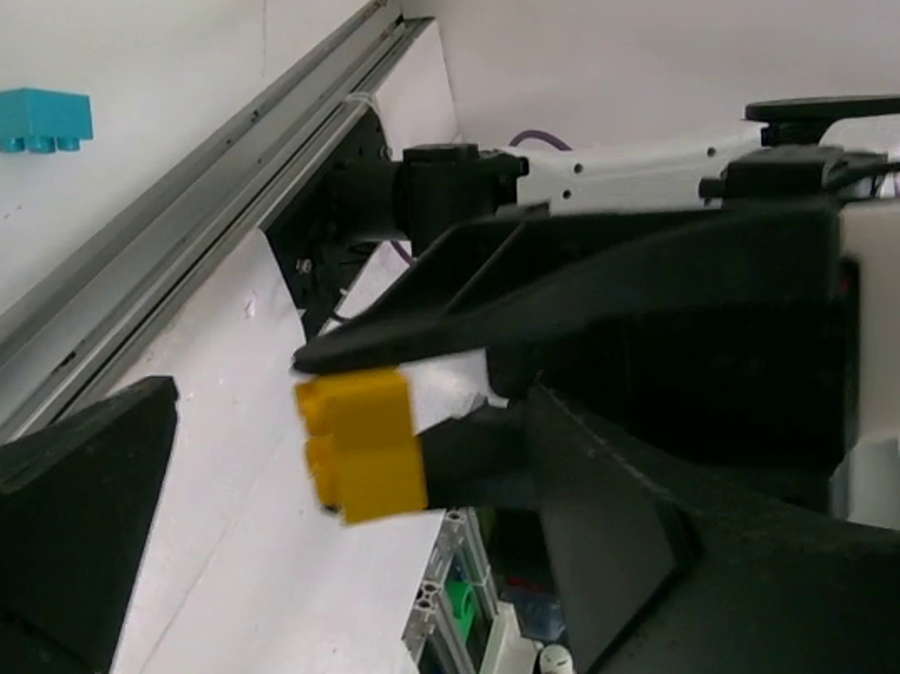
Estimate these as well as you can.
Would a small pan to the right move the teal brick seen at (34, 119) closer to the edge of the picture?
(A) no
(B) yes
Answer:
(B) yes
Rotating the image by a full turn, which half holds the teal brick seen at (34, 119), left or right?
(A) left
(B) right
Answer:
(A) left
